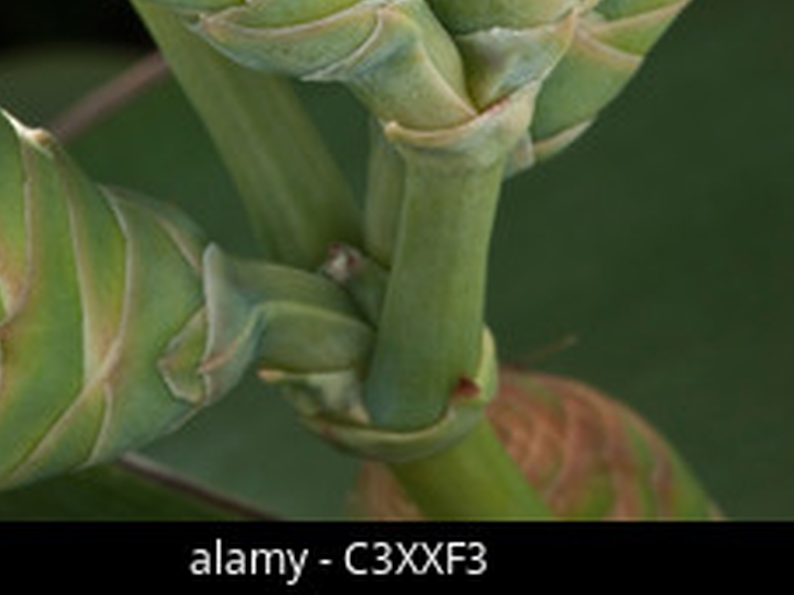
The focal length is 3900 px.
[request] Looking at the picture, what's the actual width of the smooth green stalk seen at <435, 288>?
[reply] 0.6 centimeters
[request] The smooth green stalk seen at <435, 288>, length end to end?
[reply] 1.7 centimeters
